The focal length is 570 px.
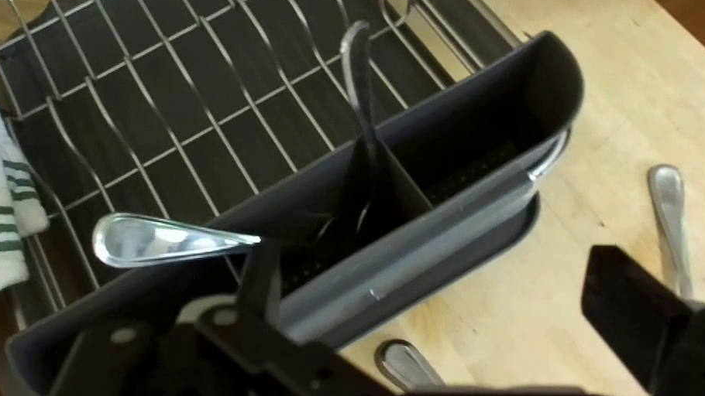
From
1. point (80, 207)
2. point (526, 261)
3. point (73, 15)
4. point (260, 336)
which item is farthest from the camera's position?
point (73, 15)

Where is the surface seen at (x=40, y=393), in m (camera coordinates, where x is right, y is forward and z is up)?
(-0.135, 0.239, -0.085)

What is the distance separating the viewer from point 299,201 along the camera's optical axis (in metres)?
0.279

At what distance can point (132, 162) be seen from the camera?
39.7cm

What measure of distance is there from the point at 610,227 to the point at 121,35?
395 mm

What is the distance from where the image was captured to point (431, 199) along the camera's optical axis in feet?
1.217

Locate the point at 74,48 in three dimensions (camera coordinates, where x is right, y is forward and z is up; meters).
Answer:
(-0.218, 0.434, 0.117)

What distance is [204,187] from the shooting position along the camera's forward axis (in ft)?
1.265

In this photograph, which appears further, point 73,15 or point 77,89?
point 73,15

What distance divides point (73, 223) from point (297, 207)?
19.2 centimetres

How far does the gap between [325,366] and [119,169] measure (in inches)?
13.65

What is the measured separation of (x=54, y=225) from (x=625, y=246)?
0.398 m

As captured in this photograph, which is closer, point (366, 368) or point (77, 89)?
point (366, 368)

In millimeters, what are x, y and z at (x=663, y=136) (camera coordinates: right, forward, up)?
(233, 441, 46)

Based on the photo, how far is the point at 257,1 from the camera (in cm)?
44.3

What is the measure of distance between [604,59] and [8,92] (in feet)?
1.530

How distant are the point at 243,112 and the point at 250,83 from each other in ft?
0.080

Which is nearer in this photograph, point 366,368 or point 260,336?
point 260,336

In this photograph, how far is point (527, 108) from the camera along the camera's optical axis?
0.332 metres

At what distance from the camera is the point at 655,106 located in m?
0.450

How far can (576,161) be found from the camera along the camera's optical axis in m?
0.439

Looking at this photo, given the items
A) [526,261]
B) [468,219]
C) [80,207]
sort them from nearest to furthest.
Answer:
[468,219] < [80,207] < [526,261]

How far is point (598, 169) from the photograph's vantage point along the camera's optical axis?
1.428 ft
